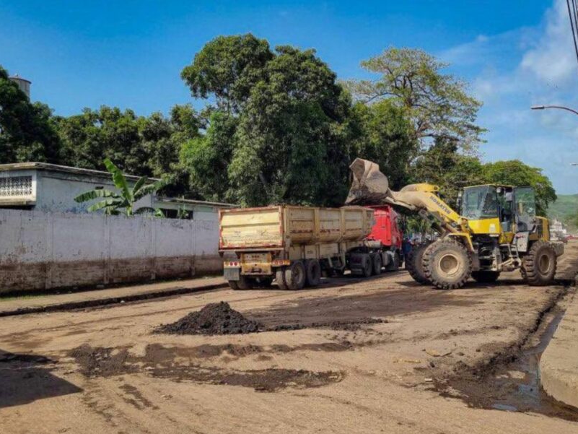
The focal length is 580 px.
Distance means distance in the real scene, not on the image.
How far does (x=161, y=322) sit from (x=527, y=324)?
7.25 metres

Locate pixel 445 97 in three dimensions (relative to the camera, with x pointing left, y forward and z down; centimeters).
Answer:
(-1206, 4419, -917)

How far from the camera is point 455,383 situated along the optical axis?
6817mm

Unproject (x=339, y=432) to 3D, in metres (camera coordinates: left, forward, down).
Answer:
(-0.44, 5.06, 1.88)

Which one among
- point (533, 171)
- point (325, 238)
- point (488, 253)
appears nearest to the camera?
point (488, 253)

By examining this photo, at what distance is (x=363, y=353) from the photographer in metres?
8.42

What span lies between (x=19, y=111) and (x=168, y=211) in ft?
31.8

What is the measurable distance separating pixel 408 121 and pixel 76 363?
108ft

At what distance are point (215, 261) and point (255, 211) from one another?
7330 millimetres

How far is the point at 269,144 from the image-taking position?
25.3 metres

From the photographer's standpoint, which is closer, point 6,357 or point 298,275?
point 6,357

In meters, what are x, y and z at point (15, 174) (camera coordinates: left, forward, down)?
(10.63, 23.43, -1.66)

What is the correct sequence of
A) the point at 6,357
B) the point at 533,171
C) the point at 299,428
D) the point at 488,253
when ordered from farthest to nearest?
the point at 533,171, the point at 488,253, the point at 6,357, the point at 299,428

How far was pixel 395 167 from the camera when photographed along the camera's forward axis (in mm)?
32589

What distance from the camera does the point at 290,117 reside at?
82.5 ft

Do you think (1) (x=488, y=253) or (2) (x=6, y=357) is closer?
(2) (x=6, y=357)

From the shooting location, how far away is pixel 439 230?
18.0 meters

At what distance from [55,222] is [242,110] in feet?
34.6

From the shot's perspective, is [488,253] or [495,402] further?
[488,253]

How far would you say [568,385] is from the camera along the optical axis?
604 centimetres

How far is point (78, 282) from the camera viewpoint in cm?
1868

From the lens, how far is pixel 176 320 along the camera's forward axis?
40.0ft

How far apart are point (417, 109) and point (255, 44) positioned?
2112 cm
